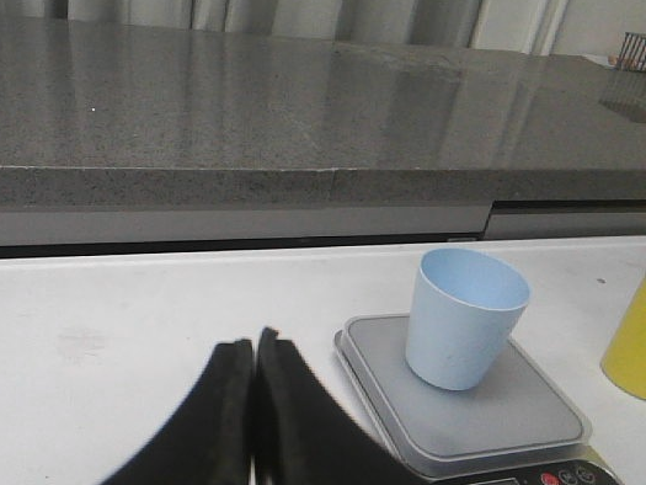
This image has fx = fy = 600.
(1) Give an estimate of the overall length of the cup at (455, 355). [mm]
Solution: around 102mm
